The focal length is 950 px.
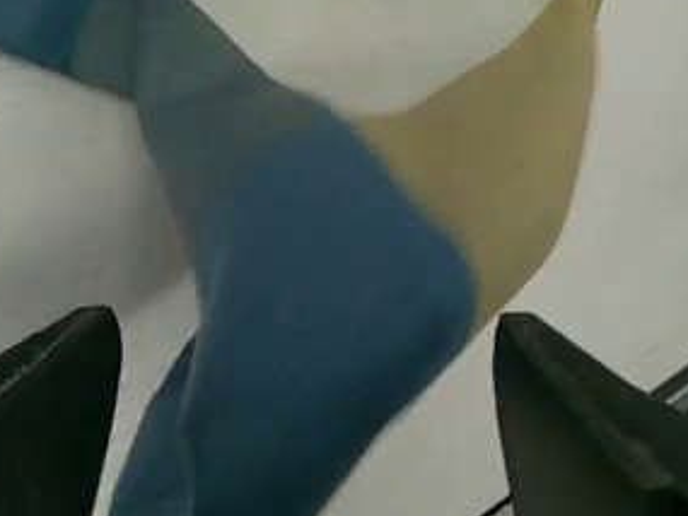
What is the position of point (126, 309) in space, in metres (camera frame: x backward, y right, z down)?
(-0.288, -0.066, 0.016)

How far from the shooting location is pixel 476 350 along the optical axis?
342 mm

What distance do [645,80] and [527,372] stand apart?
282mm

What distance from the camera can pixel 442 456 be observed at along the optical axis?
0.338m

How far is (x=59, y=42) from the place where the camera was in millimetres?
271

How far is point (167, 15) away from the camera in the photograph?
24.9cm

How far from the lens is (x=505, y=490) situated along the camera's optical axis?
11.9 cm

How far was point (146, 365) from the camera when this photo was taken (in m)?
0.291

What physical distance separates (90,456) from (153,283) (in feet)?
0.549

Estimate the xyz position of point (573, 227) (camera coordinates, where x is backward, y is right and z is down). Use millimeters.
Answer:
(-355, 86, -11)

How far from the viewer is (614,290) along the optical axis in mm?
365

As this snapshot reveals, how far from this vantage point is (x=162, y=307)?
29.2 centimetres

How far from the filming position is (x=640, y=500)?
76mm

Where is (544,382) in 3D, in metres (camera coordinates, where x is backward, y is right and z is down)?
(-0.113, 0.024, 0.015)
